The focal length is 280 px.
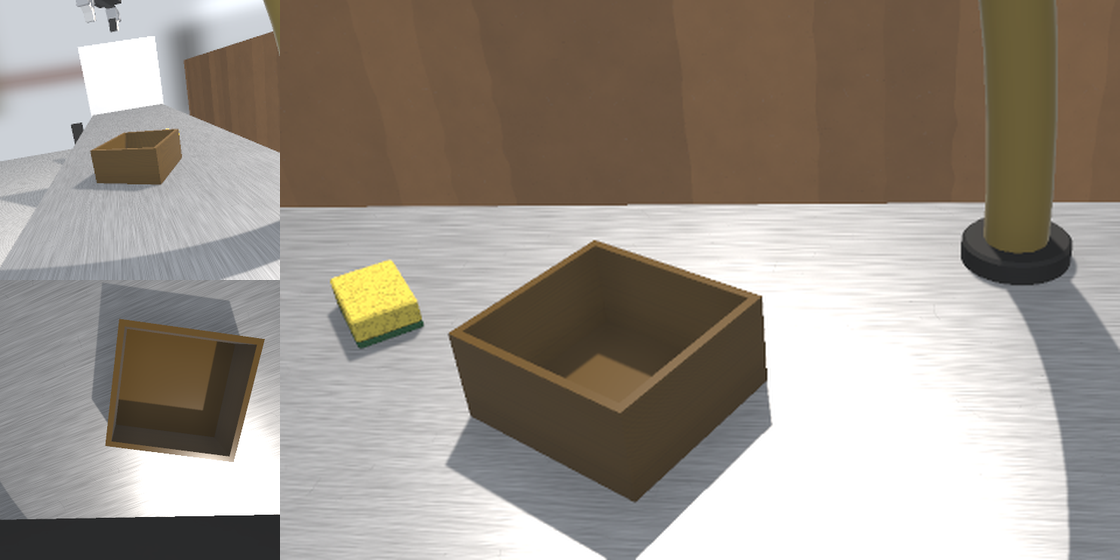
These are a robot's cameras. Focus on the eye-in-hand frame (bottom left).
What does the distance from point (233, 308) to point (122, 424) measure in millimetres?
219

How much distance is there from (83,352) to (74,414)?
9.2cm

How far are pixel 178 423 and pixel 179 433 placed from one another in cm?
1.6

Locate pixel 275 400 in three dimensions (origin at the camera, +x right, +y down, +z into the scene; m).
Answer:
(0.196, -0.028, 0.407)

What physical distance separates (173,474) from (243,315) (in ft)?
0.82

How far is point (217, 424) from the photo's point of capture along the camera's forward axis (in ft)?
1.35

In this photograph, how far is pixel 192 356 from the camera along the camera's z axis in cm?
38.6

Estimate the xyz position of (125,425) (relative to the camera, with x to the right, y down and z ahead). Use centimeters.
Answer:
(-2.1, 0.9, 41.2)

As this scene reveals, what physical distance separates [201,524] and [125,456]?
0.39 meters

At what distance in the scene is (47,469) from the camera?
434 mm

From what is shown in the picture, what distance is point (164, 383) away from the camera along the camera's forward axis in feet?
1.30

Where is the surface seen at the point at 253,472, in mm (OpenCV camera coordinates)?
(178, 81, 439)

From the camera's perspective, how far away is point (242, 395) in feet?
1.10

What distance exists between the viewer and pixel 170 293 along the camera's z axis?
36.6 cm

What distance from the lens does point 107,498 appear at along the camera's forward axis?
17.69 inches

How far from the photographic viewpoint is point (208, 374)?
39.3 centimetres

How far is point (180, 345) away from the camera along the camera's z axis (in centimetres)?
38.2
